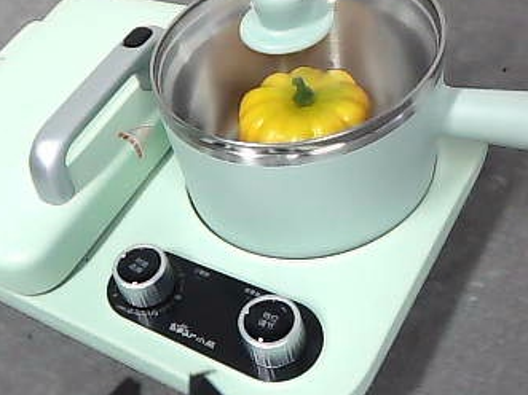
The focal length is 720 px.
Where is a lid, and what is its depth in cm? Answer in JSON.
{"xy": [295, 50], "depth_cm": 36.8}
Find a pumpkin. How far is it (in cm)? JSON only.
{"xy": [302, 104], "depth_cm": 41.5}
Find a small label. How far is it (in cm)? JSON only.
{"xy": [137, 142], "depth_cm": 46.4}
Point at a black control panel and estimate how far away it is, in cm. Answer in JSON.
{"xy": [216, 316], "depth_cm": 39.8}
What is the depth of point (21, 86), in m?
0.528
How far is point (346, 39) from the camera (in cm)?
41.8
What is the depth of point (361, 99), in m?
0.411
